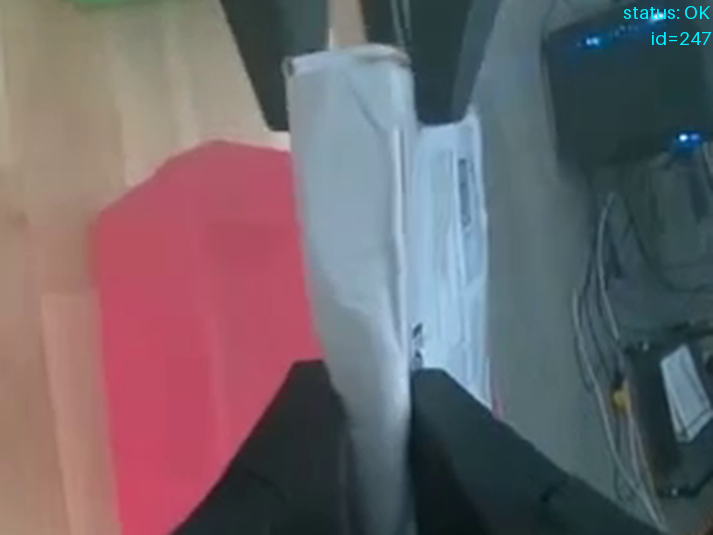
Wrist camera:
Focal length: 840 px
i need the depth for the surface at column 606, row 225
About 311 cm from the camera.
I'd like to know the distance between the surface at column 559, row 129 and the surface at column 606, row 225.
My estimate is 41 cm.
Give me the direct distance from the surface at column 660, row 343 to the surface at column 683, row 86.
Close to 92 cm.
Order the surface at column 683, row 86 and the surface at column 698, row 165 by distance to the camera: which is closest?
The surface at column 683, row 86, by the look of it.
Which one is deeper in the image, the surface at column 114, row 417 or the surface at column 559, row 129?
Farther: the surface at column 559, row 129
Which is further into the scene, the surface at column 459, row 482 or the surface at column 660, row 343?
The surface at column 660, row 343.
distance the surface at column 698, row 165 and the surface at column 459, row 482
I get 352 cm.
